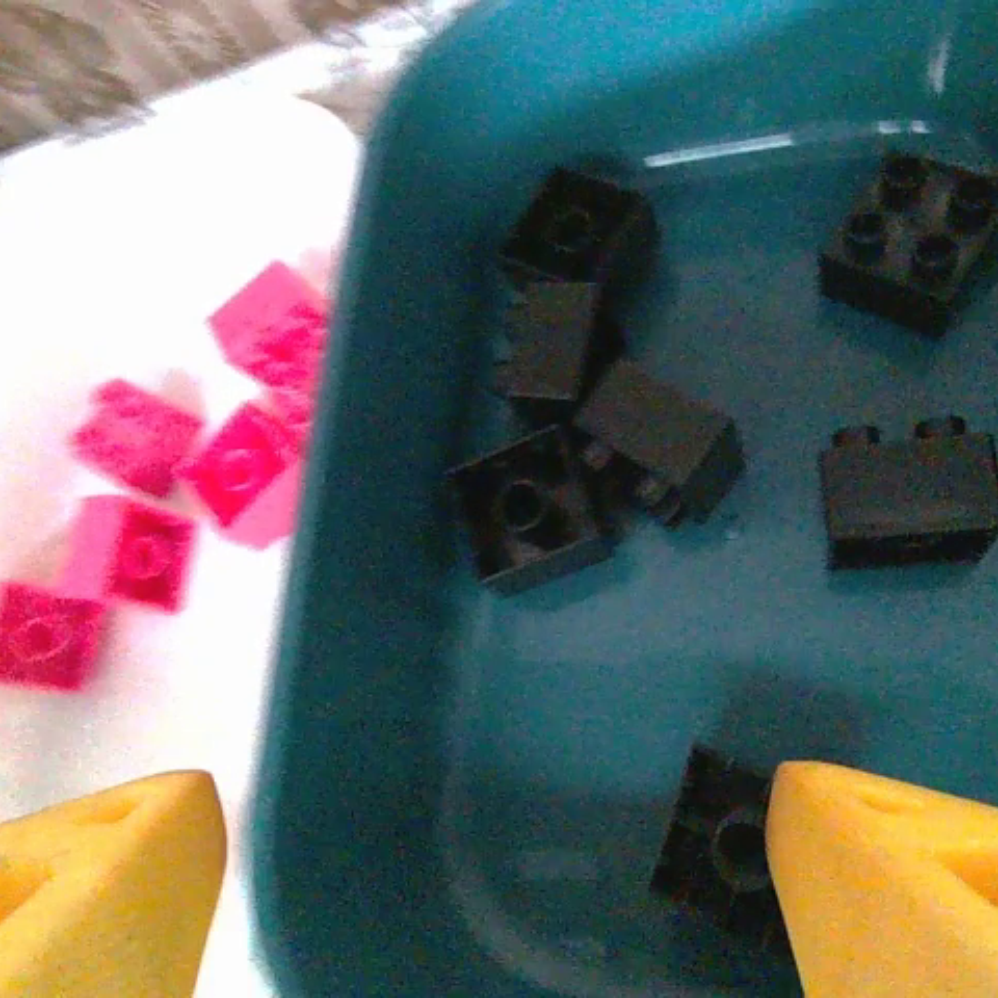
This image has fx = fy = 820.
Edge to edge, how wide is the black block @ (529, 510)?
A: 113 mm
B: 31 mm
C: 59 mm
D: 16 mm
Answer:
B
Please report the distance between the lens and the lego @ (903, 254).
A: 186 mm
B: 105 mm
Answer:
A
Verify: width of the lego @ (903, 254) > 50 mm?
A: Yes
B: No
Answer:
B
I'd like the distance from the camera to the black block @ (529, 510).
A: 198 mm
B: 48 mm
C: 124 mm
D: 77 mm
Answer:
A
What is the Euclidean distance between the black block @ (529, 510) and the teal tray @ (477, 749)?
A: 191 mm
B: 63 mm
C: 110 mm
Answer:
B
